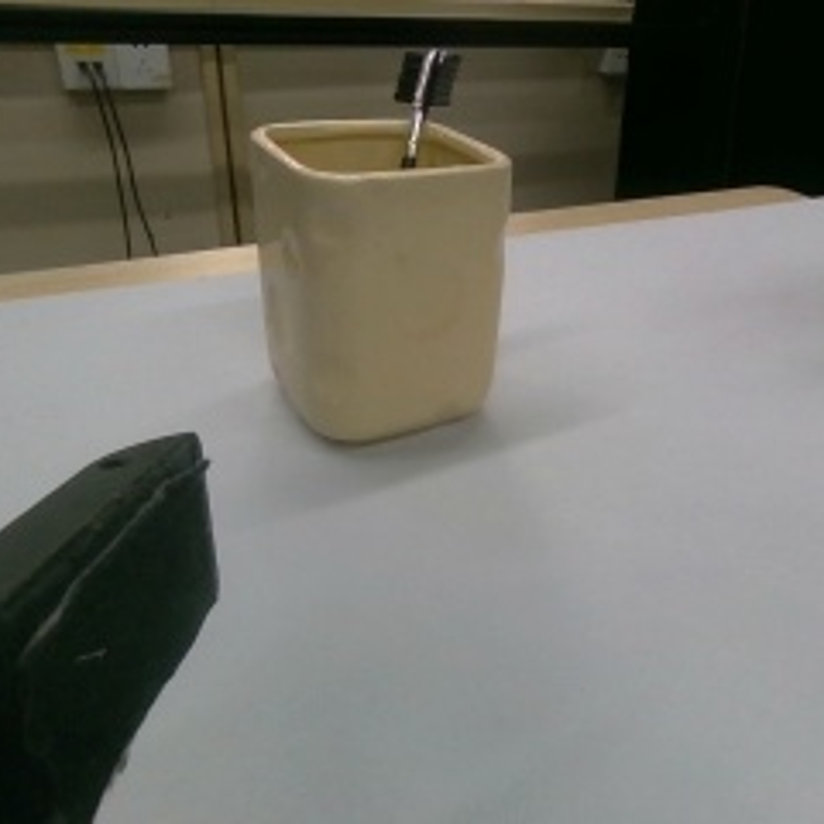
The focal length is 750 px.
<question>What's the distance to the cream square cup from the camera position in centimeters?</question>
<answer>About 25 centimeters.</answer>
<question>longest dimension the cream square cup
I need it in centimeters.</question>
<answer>About 13 centimeters.</answer>
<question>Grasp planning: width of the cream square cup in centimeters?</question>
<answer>About 9 centimeters.</answer>
